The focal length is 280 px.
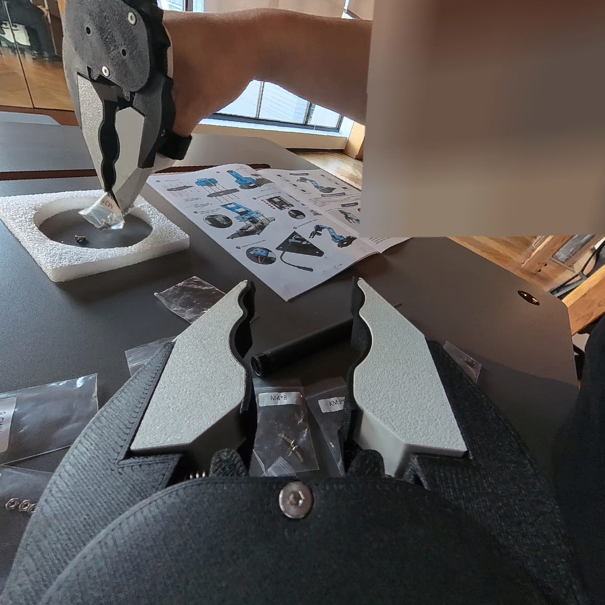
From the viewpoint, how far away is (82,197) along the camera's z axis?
28.8 cm

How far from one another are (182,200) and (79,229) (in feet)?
0.42

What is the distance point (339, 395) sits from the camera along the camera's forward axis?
208 mm

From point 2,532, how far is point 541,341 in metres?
0.51

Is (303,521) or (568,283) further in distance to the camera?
(568,283)

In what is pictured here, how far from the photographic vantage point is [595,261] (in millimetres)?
2298

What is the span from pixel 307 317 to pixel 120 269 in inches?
6.72

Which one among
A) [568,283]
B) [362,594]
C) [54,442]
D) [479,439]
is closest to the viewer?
[362,594]

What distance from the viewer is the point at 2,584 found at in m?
0.10

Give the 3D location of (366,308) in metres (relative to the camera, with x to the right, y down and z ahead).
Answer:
(0.025, 0.002, 0.108)

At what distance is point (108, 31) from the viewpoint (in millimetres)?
189

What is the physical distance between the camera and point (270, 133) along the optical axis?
428.2cm

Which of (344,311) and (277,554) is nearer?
(277,554)

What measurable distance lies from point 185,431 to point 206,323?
44 millimetres

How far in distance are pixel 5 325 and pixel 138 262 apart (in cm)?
10.2

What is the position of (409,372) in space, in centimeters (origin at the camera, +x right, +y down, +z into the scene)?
(3.1, 2.0, 8.0)

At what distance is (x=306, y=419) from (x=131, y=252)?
0.673 feet

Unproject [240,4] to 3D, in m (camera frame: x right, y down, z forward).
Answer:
(-0.662, -3.195, 3.042)

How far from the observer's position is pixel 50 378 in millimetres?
163

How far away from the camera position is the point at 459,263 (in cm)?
47.9

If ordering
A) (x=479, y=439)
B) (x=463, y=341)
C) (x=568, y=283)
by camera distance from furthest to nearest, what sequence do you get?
(x=568, y=283)
(x=463, y=341)
(x=479, y=439)

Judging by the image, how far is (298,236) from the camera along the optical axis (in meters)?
0.37

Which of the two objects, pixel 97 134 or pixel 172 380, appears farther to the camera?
pixel 97 134
